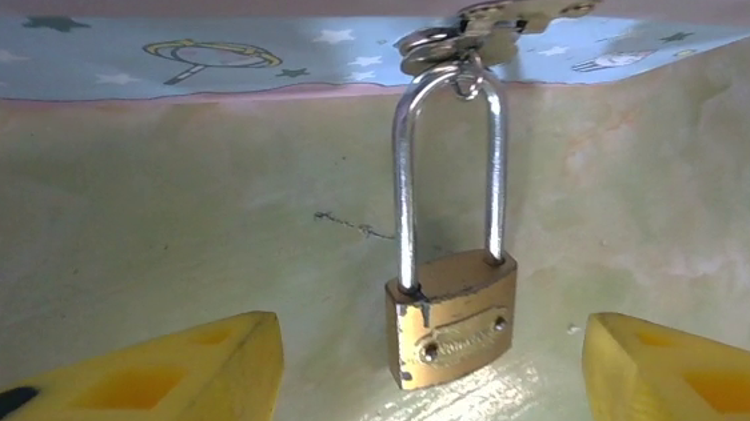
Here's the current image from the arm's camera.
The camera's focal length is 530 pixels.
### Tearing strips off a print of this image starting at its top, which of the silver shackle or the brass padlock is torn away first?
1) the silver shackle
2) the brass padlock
1

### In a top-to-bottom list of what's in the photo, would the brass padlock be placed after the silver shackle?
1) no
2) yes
2

